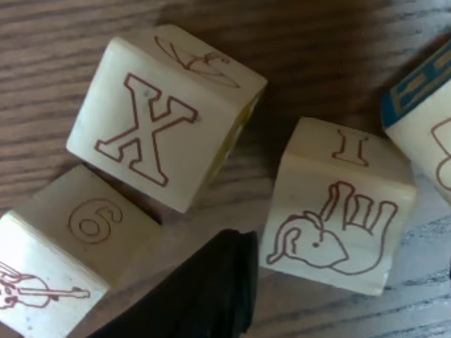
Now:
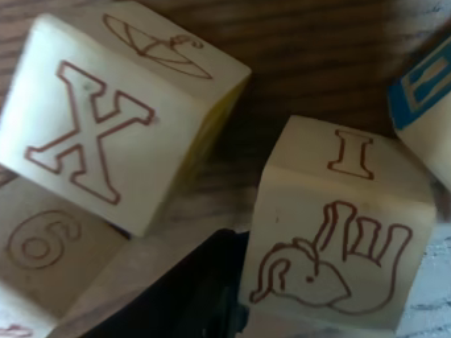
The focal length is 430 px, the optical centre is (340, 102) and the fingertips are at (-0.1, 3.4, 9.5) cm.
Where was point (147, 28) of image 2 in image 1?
[187, 47]
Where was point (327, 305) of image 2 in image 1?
[328, 266]
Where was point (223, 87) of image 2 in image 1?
[248, 94]
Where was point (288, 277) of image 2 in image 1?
[298, 243]
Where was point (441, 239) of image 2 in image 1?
[425, 222]
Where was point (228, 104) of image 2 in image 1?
[250, 108]
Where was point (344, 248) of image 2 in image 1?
[344, 220]
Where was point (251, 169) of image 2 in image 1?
[265, 163]
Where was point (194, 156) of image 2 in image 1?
[225, 148]
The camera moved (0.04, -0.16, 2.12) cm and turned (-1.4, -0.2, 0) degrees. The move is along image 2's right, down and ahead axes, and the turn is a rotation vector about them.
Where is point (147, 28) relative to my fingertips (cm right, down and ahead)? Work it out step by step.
In image 1: (187, 47)
Lens distortion: small
Corrected for the turn = (187, 47) rotated by (1.4, 0.2, 0) degrees = (188, 36)
Parallax in x = 188 - 147 = 41 px
Pixels from centre = 188 - 340 = -152 px
Depth = (focal length × move right - pixels from centre × move ahead) / parallax = (430 × 0.04 - (-152) × 2.12) / 41 = (17.2 - (-322.24)) / 41 = 339.44 / 41 = 8.3 cm
Right of the camera = (x - centre x) × depth / focal length = (147 - 340) × 8.3 / 430 = -3.7 cm
Down from the camera = (y - centre y) × depth / focal length = (28 - 102) × 8.3 / 430 = -1.4 cm
Offset = (right, down, depth) - fingertips = (-3.7, -1.4, 8.3) - (-0.1, 3.4, 9.5) = (-3.6, -4.8, -1.2) cm
Between the fingers? no
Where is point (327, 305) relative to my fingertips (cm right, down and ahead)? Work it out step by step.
In image 1: (328, 266)
Lens distortion: small
Corrected for the turn = (328, 266) rotated by (1.4, 0.2, 0) degrees = (330, 254)
Parallax in y = 254 - 305 = -51 px
Pixels from centre = 254 - 102 = 152 px
Depth = (focal length × move down - pixels from centre × move ahead) / parallax = (430 × (-0.16) - 152 × 2.12) / (-51) = (-68.8 - 322.24) / (-51) = -391.04 / (-51) = 7.7 cm
Right of the camera = (x - centre x) × depth / focal length = (327 - 340) × 7.7 / 430 = -0.2 cm
Down from the camera = (y - centre y) × depth / focal length = (305 - 102) × 7.7 / 430 = 3.6 cm
Offset = (right, down, depth) - fingertips = (-0.2, 3.6, 7.7) - (-0.1, 3.4, 9.5) = (-0.1, 0.2, -1.8) cm
Between the fingers? yes
